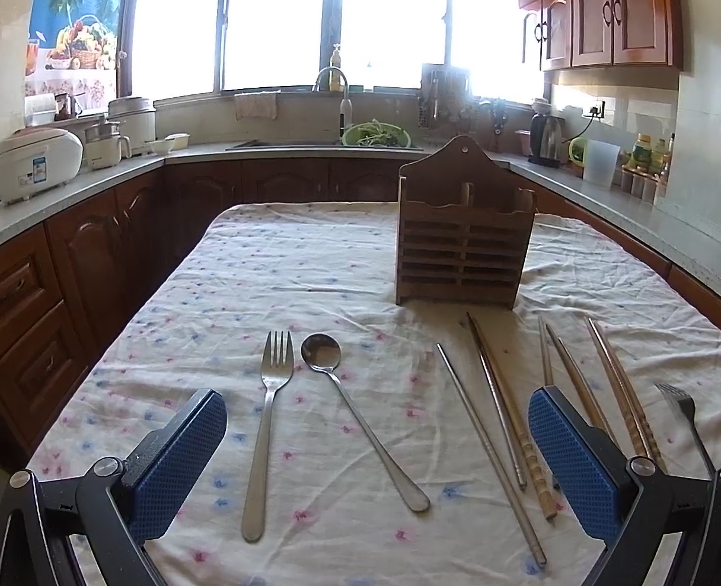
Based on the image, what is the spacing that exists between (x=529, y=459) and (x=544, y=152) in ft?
4.834

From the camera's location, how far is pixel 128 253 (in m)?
1.119

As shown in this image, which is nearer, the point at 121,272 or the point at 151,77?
the point at 121,272

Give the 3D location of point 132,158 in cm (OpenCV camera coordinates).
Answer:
(-104.5, -60.3, 135.1)

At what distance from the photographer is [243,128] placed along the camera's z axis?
1.735 metres

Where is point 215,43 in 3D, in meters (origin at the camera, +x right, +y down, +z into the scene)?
(-0.870, -1.452, 1.661)

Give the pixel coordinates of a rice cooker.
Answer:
(34, 162)

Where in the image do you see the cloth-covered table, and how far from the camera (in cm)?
(334, 577), 14.9 cm

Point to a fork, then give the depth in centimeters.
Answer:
[268, 423], 24.6 centimeters

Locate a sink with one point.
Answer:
(328, 144)

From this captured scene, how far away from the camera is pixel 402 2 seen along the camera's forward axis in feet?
5.193

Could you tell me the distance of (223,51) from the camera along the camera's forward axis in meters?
1.696

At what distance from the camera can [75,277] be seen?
82.7cm

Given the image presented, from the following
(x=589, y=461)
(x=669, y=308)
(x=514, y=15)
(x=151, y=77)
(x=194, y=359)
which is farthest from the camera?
(x=151, y=77)

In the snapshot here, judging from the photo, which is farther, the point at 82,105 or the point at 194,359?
the point at 82,105

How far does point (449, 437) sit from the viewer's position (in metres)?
0.240

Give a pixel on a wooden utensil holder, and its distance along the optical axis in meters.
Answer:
(461,239), 0.368 meters

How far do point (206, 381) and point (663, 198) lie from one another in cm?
122.8

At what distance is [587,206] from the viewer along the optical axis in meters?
0.802

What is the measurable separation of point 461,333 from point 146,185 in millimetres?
1329

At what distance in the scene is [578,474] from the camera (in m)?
0.070

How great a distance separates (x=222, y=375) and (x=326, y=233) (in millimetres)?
356

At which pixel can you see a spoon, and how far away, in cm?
[360,411], 26.2 cm
